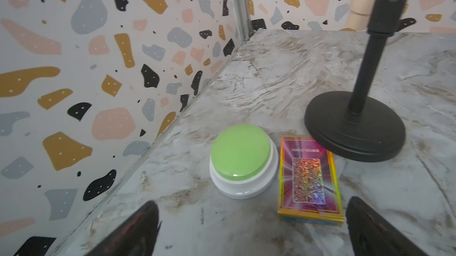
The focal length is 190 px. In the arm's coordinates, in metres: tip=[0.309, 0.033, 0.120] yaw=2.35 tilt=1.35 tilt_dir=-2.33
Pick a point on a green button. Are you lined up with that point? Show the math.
Green button: pixel (239, 152)
Spot straight below the gripper: below the image
Gap right in the image ≈ -0.021 m
Gap up in the image ≈ 0.094 m
Image right, in the arm's axes = (cos(yaw), sin(yaw)) = (cos(2.35), sin(2.35)) = (-0.703, 0.711)
Image up, in the arm's axes = (-sin(yaw), cos(yaw)) = (-0.711, -0.703)
Move = gap right * image right + gap up * image up = -0.021 * (-0.703, 0.711) + 0.094 * (-0.711, -0.703) = (-0.052, -0.081) m
Target = tip + move = (0.309, 0.033) + (-0.052, -0.081) = (0.257, -0.048) m
Distance to move = sqrt((-0.052)^2 + (-0.081)^2) = 0.096 m
Lined up (within 0.02 m)? 0.096 >= 0.02, so no
